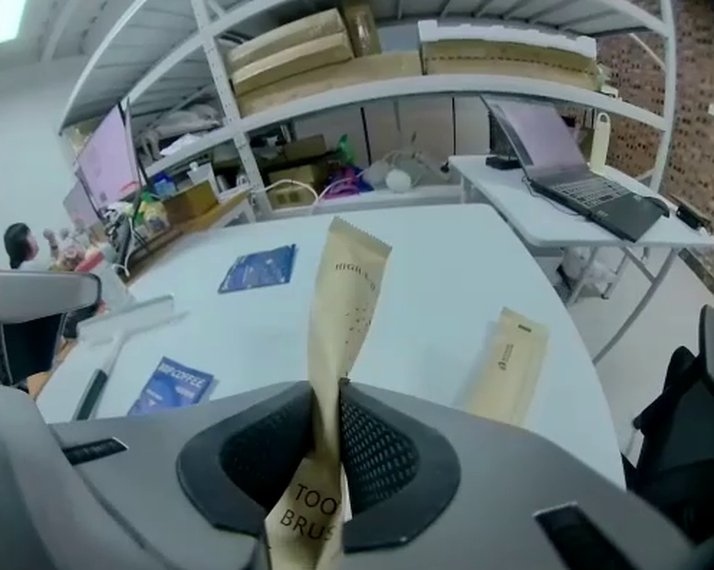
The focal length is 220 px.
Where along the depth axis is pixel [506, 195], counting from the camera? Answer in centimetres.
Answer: Approximately 47.3 centimetres.
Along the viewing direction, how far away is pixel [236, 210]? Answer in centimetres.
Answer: I'd say 84.8 centimetres.
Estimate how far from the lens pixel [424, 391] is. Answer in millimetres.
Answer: The camera is 187 millimetres from pixel [424, 391].
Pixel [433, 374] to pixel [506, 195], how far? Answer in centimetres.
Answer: About 50.4 centimetres.
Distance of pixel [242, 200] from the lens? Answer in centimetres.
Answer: It's roughly 87.5 centimetres from the lens.
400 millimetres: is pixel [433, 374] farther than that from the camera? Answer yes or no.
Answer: no
